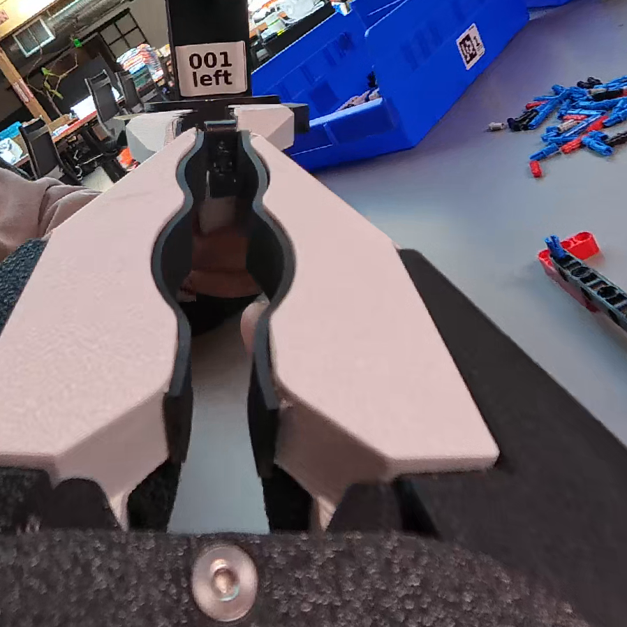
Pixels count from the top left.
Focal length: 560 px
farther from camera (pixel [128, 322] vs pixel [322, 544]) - pixel [128, 322]
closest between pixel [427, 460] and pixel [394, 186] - pixel [427, 460]
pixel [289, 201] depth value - 10.4 cm
